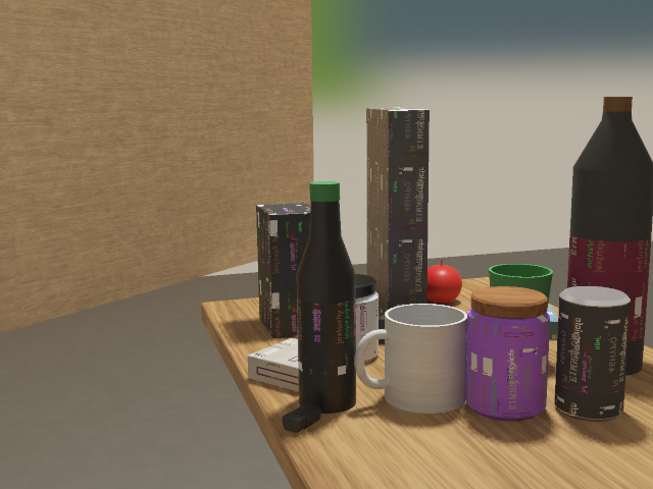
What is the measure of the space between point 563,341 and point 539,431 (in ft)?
0.30

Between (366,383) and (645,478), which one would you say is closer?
(645,478)

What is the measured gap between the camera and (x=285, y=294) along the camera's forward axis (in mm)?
1014

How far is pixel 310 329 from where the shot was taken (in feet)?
2.51

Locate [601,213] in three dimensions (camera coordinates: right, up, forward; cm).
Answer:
(30.1, 3.4, 84.2)

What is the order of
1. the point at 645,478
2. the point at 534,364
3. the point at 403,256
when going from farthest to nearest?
the point at 403,256
the point at 534,364
the point at 645,478

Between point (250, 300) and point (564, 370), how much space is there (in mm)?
584

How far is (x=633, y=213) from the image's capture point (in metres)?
0.83

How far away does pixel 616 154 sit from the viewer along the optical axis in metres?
0.83

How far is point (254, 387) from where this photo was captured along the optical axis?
0.85m

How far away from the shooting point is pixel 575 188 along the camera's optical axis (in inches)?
34.17

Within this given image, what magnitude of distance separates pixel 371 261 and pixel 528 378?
50.1 cm

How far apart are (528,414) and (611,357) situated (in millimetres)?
97

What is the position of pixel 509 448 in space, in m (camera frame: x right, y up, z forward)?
(0.166, -0.185, 0.695)

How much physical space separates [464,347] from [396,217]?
30.8 cm

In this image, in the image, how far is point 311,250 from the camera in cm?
76.1

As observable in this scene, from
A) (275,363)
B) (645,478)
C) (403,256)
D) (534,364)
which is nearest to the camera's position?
(645,478)

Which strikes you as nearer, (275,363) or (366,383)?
(366,383)

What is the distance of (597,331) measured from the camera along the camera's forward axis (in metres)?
0.73

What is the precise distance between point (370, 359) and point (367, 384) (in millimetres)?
136

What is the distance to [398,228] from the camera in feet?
3.46

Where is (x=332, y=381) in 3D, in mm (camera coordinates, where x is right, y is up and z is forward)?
(6, -138, 771)

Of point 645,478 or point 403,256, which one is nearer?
point 645,478
